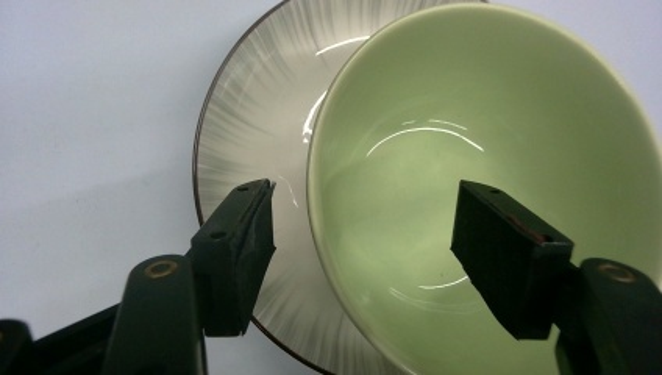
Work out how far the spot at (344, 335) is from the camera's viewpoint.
Estimated at 14.3 centimetres.
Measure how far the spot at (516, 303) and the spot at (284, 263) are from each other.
Around 9.6 centimetres.
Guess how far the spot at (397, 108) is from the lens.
15.7 centimetres, roughly.
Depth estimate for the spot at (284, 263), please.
Roughly 14.9 centimetres.
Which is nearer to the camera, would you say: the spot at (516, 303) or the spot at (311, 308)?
The spot at (516, 303) is nearer.
